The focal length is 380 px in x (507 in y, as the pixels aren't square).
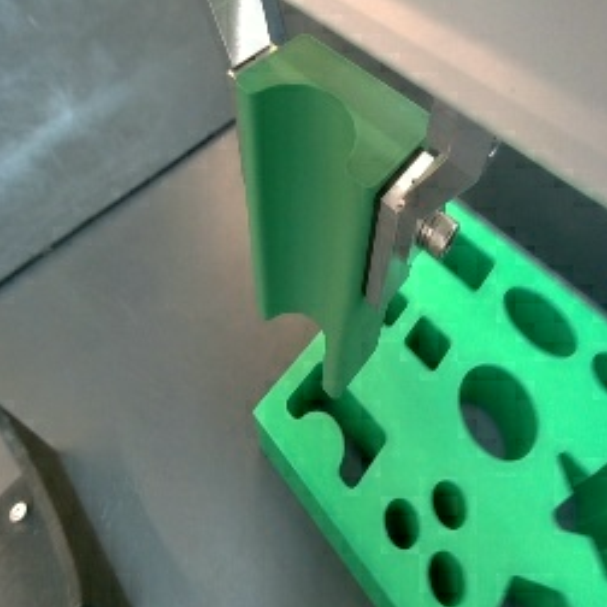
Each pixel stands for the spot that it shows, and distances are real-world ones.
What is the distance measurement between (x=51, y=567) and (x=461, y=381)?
0.988ft

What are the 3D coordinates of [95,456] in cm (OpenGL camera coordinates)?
(-16.2, -8.9, -28.7)

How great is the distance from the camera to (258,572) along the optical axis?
0.836ft

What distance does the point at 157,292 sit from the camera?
35.6 centimetres

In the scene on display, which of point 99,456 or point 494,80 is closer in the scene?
point 494,80

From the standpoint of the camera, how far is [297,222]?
156 millimetres

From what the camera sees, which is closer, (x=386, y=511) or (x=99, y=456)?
(x=386, y=511)

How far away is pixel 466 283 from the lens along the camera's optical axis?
34.7cm

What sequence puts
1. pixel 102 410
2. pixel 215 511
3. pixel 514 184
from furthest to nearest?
1. pixel 514 184
2. pixel 102 410
3. pixel 215 511

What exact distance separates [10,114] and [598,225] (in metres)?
0.545

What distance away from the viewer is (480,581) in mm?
211

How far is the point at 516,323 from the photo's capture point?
323mm

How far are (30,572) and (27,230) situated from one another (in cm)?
24.1

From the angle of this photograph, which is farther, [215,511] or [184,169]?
[184,169]

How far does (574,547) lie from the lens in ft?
0.718

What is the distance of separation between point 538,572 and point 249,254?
11.48 inches

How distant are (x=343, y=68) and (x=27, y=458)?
24.9cm

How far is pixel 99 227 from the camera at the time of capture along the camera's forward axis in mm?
392

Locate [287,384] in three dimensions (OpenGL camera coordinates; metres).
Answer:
(-0.011, -0.042, -0.262)

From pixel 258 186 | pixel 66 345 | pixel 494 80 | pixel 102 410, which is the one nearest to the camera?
pixel 494 80

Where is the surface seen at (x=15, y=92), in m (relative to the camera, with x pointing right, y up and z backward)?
(-0.280, 0.154, -0.356)

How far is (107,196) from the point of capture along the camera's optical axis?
399 mm

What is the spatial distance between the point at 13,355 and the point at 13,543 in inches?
4.94
